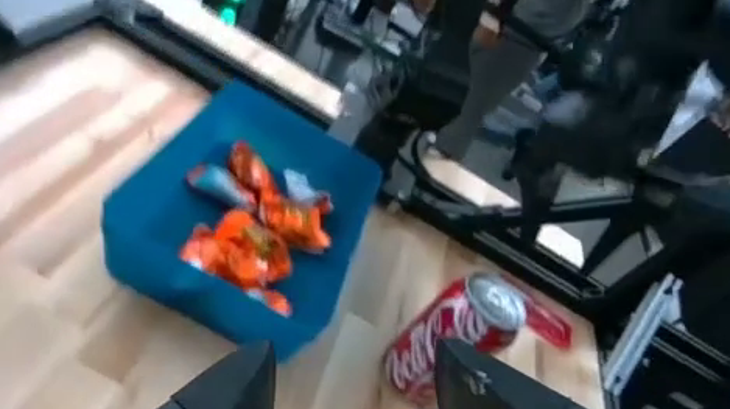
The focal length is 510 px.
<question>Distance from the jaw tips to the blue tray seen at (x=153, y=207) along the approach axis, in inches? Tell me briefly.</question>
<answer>Around 13.8 in forward.</answer>
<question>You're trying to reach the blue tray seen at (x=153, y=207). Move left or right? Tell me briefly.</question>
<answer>Hmm, left.</answer>
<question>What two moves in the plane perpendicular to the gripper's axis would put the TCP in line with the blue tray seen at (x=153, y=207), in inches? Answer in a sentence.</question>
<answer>It's 6.2 in left and 1.7 in down.</answer>
